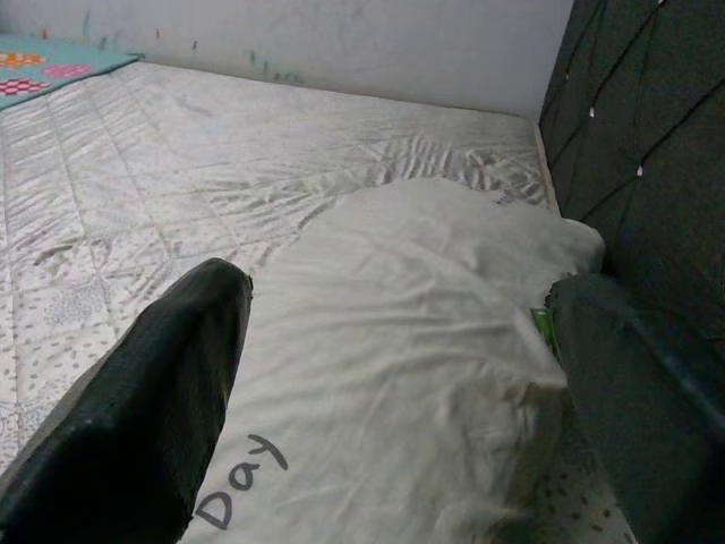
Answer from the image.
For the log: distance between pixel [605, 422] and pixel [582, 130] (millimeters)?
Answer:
850mm
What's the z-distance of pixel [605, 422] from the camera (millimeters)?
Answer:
81mm
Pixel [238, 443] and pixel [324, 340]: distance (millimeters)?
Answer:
93mm
